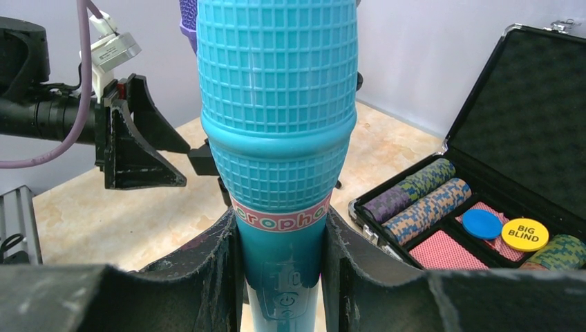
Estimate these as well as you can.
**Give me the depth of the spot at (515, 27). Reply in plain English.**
The spot at (515, 27) sits about 42.1 cm away.

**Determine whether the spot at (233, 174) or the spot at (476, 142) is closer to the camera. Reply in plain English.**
The spot at (233, 174) is closest.

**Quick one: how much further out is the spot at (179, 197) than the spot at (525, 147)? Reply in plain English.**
13.2 cm more distance.

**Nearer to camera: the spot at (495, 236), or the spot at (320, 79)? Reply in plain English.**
The spot at (320, 79) sits closer.

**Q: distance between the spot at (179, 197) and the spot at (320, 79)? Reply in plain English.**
Roughly 55.2 cm in a straight line.

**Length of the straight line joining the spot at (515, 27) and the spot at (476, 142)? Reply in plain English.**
17.3 cm or so.

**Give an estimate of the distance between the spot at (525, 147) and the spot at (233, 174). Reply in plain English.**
I'd say 50.3 cm.

